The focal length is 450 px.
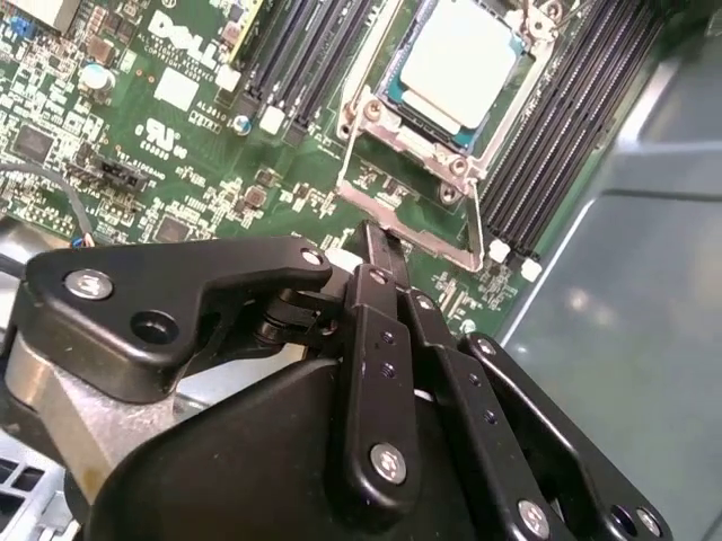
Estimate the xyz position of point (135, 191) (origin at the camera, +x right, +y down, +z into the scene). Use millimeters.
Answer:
(-91, -32, 179)

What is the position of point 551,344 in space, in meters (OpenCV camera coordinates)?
(0.086, 0.034, 0.201)

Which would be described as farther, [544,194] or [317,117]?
[544,194]

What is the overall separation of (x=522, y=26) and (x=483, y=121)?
44mm

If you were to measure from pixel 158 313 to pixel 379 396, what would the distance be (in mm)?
39

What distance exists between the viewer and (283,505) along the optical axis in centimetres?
5.9

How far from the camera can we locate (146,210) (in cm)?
18.2

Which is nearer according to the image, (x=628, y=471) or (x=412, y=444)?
(x=412, y=444)

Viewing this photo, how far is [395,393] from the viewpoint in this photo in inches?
3.12

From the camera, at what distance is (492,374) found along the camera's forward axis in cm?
11.1

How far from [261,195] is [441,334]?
10.9 cm

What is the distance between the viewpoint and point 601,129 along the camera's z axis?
8.52 inches

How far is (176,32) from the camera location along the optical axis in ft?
0.558

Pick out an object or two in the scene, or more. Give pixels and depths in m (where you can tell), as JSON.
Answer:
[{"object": "socket", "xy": [428, 240]}, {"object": "cpu", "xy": [464, 56], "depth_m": 0.188}]

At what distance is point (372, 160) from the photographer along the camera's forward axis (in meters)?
0.197

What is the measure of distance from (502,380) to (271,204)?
12.4cm

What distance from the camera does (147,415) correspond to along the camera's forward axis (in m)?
0.066

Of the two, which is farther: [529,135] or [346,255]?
[529,135]
